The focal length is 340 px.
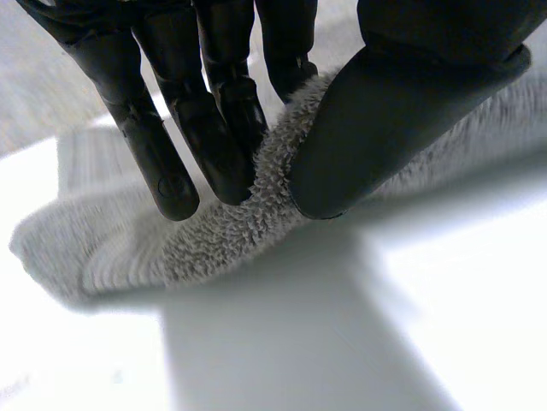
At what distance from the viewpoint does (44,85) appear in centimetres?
56.9

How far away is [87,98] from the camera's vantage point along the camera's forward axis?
0.600 m

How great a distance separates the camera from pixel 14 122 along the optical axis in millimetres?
578

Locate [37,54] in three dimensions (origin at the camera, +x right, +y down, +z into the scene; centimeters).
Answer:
(-39.0, -25.3, 54.7)

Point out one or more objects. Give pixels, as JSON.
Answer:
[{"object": "towel", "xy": [214, 241]}]

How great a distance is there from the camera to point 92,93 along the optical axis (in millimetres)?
599

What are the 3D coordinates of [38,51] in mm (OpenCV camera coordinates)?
(-387, -257, 547)

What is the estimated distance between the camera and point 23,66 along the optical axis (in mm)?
548

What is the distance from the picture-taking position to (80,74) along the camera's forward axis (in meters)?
0.580

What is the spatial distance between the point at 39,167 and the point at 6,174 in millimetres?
72

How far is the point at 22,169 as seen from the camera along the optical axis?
48.1 cm

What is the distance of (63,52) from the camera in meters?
0.557
